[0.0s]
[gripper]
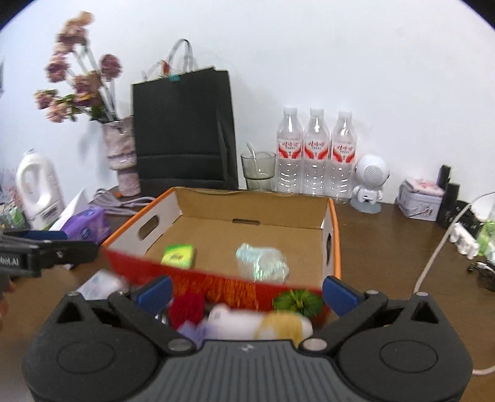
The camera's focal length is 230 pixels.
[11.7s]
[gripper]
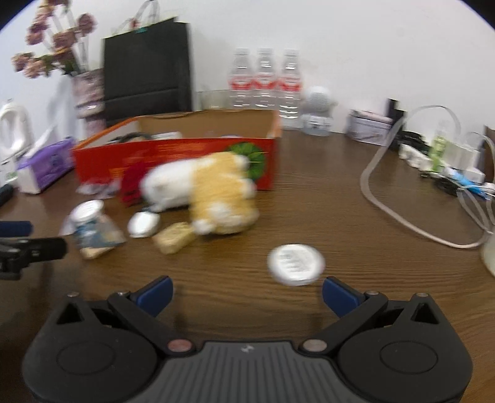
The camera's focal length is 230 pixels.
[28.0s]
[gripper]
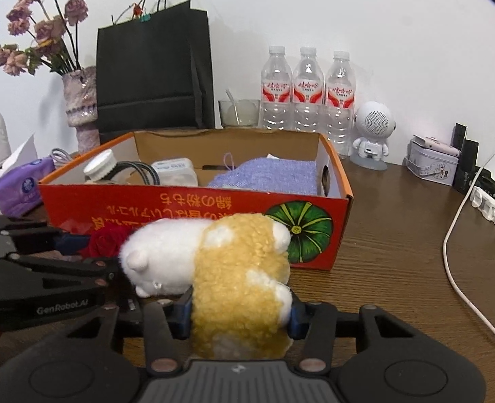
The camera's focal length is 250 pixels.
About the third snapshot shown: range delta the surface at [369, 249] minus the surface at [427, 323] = 8.6 centimetres.
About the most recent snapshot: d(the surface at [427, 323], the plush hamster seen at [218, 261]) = 17.3 centimetres.
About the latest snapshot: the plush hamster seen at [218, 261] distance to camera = 12.2 centimetres.
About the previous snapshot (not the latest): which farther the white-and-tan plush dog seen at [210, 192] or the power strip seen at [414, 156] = The power strip.
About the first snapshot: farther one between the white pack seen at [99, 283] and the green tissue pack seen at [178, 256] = The green tissue pack.
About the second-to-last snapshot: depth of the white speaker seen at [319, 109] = 51.3 centimetres.
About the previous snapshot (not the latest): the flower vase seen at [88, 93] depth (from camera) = 48.0 centimetres.
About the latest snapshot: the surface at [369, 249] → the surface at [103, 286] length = 23.5 centimetres.
